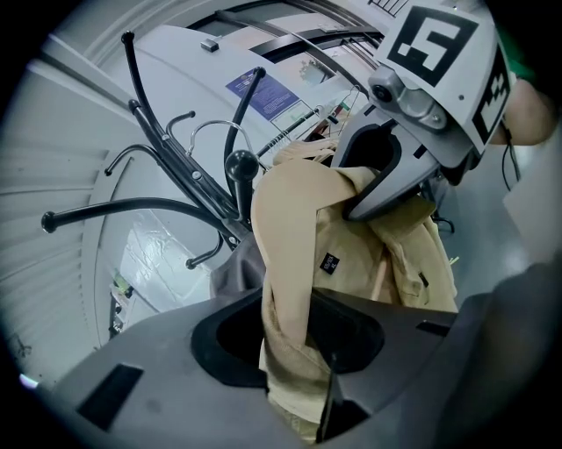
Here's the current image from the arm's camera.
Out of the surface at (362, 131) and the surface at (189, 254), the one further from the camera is the surface at (189, 254).
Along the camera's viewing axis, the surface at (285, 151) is 574 millimetres out.
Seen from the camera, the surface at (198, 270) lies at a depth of 390 millimetres.
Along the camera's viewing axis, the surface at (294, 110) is 730 millimetres out.
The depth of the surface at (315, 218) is 97 millimetres.
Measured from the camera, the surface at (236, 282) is 136 millimetres away.
